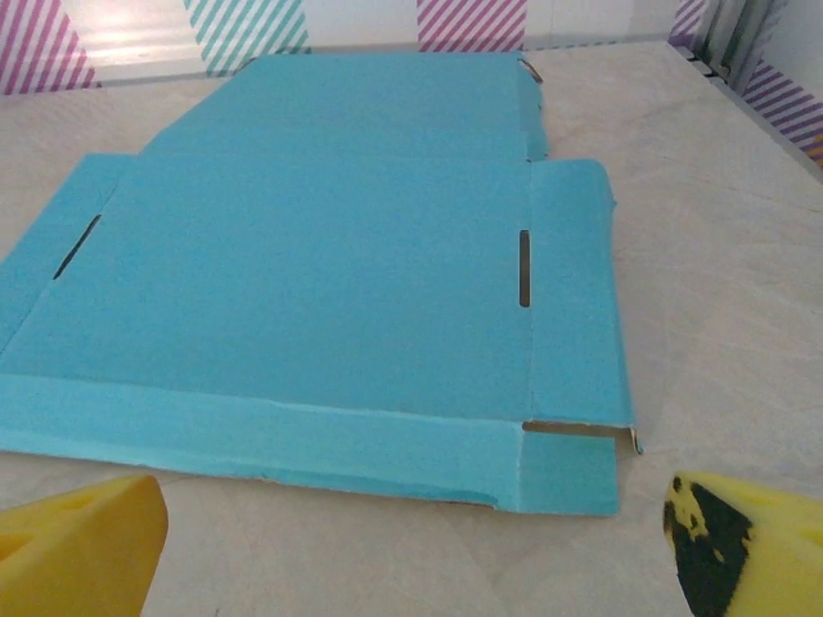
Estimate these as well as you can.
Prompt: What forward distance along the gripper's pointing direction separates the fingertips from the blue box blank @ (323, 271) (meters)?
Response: roughly 0.12 meters

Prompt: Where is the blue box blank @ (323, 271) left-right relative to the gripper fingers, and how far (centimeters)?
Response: left by 4 centimeters

